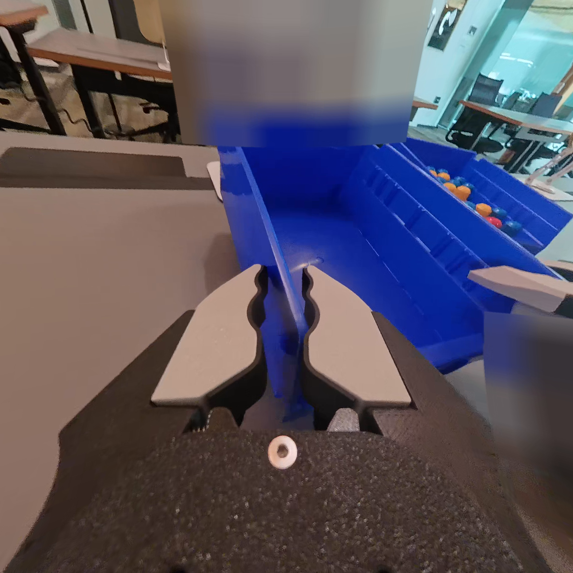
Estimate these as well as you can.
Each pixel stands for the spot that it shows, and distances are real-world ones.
(1) How far do you reckon pixel 437,319 is from pixel 358,568?
Solution: 25.5cm
(2) How much distance separates the camera from pixel 358,568?
Solution: 3.6cm
(3) Which one is more in the foreground, pixel 415,268 or pixel 211,184?
Solution: pixel 415,268
(4) Depth of pixel 447,5 from the viewer?
Solution: 397.5cm
(5) Quick one: depth of pixel 437,319?
Solution: 24.7cm
(6) Work out how far pixel 211,184 is from pixel 137,362.
Solution: 42.0cm
(7) How far away does pixel 72,128 sit from the point where this was shot?
Solution: 209.1cm
(8) How far away does pixel 137,362 sit from the point where this was shot?
Solution: 7.1cm
